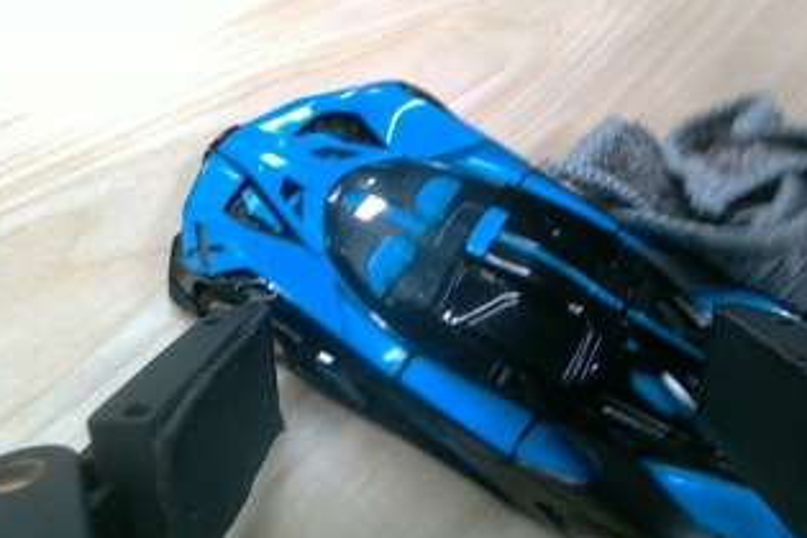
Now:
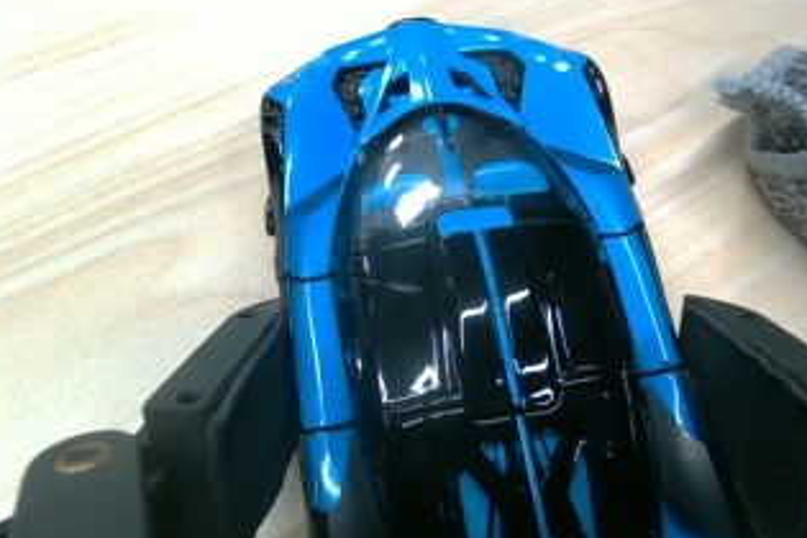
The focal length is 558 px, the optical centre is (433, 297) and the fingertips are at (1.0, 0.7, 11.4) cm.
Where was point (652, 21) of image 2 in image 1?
[469, 10]
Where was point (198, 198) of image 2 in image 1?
[98, 173]
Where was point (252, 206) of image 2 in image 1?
[154, 175]
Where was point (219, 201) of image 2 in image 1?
[119, 174]
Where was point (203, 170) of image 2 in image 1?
[97, 149]
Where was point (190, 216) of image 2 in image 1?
[94, 189]
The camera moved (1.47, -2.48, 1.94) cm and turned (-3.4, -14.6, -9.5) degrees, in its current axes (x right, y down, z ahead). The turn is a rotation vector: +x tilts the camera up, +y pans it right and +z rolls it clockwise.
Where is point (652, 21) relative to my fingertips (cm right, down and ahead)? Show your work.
Same point in image 1: (469, 10)
Lens distortion: small
Corrected for the turn = (469, 10) rotated by (3.4, 14.6, 9.5) degrees = (677, -30)
Parallax in y = -30 - 21 = -51 px
Pixels from centre = -30 - 297 = -327 px
Depth = (focal length × move down - pixels from centre × move ahead) / parallax = (558 × (-2.48) - (-327) × 1.94) / (-51) = (-1383.84 - (-634.38)) / (-51) = -749.46 / (-51) = 14.7 cm
Right of the camera = (x - centre x) × depth / focal length = (652 - 433) × 14.7 / 558 = 5.8 cm
Down from the camera = (y - centre y) × depth / focal length = (21 - 297) × 14.7 / 558 = -7.3 cm
From the fingertips = (right, down, depth) - fingertips = (5.8, -7.3, 14.7) - (1.0, 0.7, 11.4) = (4.8, -8.0, 3.3) cm
Is that point where the fingertips would close? no
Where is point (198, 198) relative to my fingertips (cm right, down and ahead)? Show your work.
Same point in image 1: (98, 173)
Lens distortion: small
Corrected for the turn = (98, 173) rotated by (3.4, 14.6, 9.5) degrees = (289, 114)
Parallax in x = 289 - 198 = 91 px
Pixels from centre = 289 - 433 = -144 px
Depth = (focal length × move right - pixels from centre × move ahead) / parallax = (558 × 1.47 - (-144) × 1.94) / 91 = (820.26 - (-279.36)) / 91 = 1099.62 / 91 = 12.1 cm
Right of the camera = (x - centre x) × depth / focal length = (198 - 433) × 12.1 / 558 = -5.1 cm
Down from the camera = (y - centre y) × depth / focal length = (198 - 297) × 12.1 / 558 = -2.1 cm
From the fingertips = (right, down, depth) - fingertips = (-5.1, -2.1, 12.1) - (1.0, 0.7, 11.4) = (-6.1, -2.8, 0.7) cm
Is that point where the fingertips would close? no
